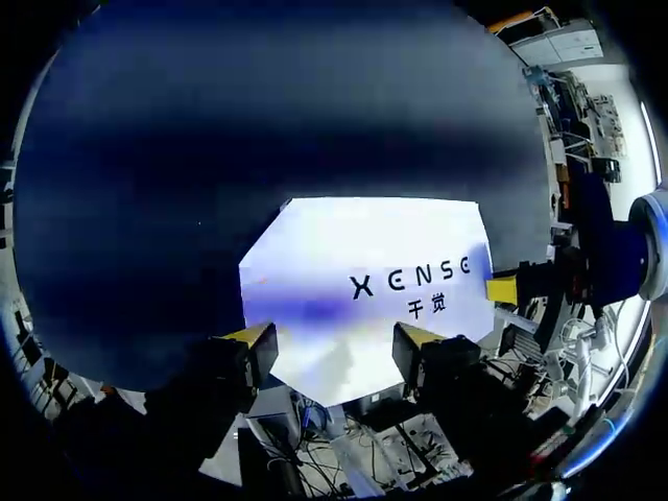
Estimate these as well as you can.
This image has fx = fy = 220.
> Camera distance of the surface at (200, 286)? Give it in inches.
6.5 in
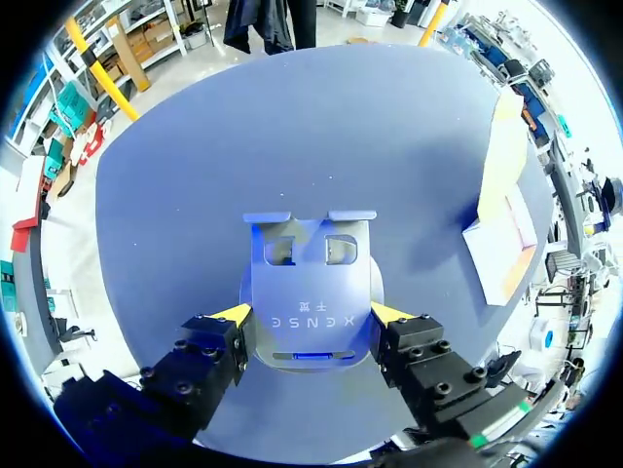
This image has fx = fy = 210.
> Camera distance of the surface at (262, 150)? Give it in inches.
9.6 in
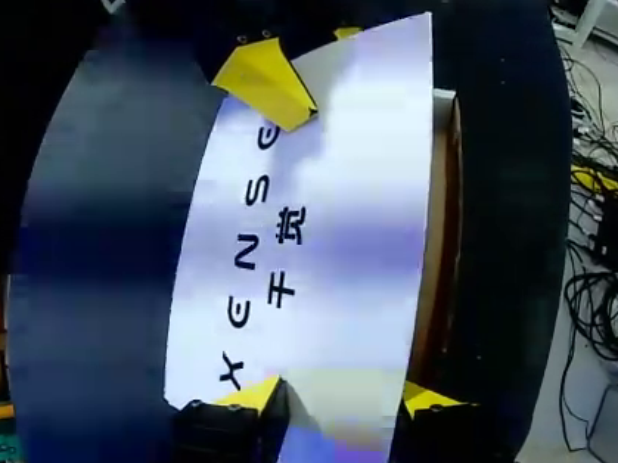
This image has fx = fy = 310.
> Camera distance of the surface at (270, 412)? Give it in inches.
3.3 in
